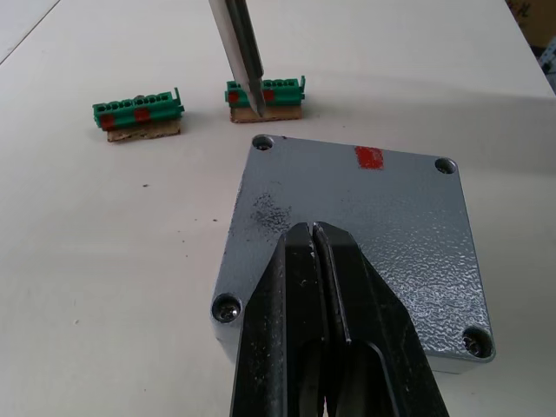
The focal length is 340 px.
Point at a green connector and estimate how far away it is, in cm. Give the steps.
Pixel: (126, 113)
Edge pixels: (95, 119), (180, 102)
Span in pixels = √((180 − 95)² + (119 − 102)²) = 87 px
True span ≈ 4.8 cm
Depth = focal length × true span ÷ span in pixels = 340 × 4.8 ÷ 87 = 18.8 cm
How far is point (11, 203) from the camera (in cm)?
17.2
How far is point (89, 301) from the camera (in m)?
0.147
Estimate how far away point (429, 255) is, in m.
0.106
